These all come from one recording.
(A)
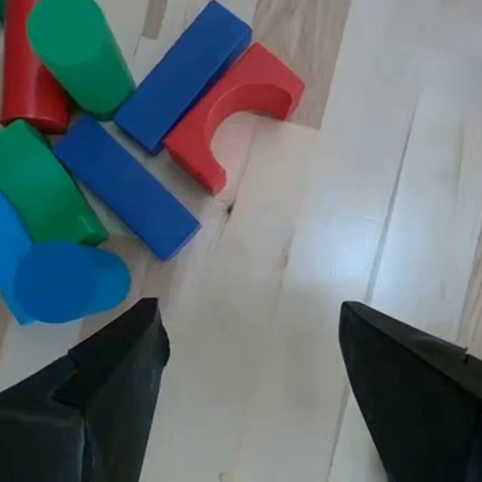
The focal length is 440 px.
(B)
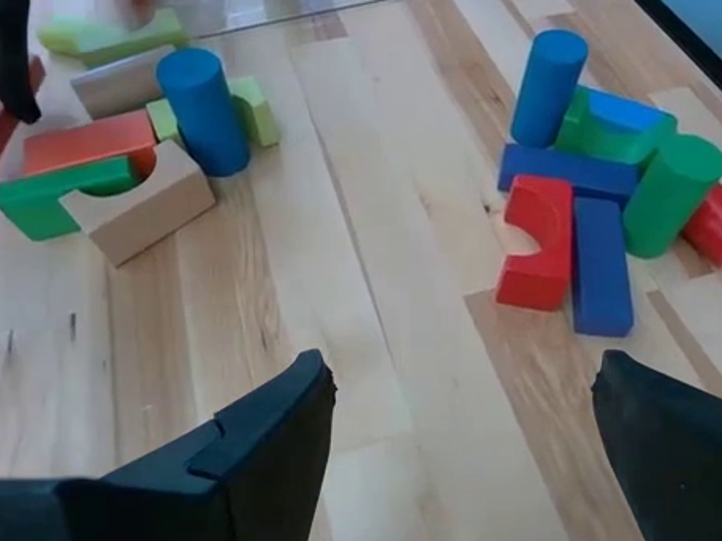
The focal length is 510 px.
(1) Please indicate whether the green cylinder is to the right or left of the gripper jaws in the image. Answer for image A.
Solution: Left.
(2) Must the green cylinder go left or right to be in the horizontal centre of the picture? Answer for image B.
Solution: Left.
